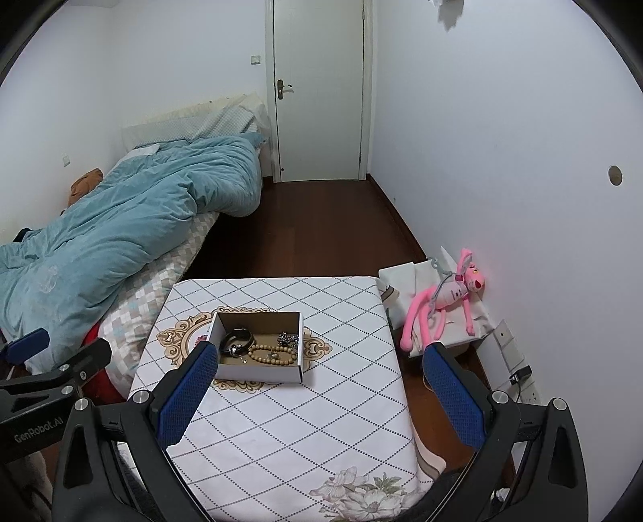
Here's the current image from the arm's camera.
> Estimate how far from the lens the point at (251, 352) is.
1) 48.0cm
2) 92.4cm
1)
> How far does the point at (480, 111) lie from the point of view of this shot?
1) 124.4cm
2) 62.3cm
2)
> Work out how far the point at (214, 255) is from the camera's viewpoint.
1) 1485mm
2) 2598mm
1)
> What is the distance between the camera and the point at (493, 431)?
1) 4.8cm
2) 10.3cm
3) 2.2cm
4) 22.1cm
1)
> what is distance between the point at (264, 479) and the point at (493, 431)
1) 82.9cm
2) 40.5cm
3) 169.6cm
2)
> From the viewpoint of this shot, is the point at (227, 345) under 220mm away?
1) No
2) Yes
1)
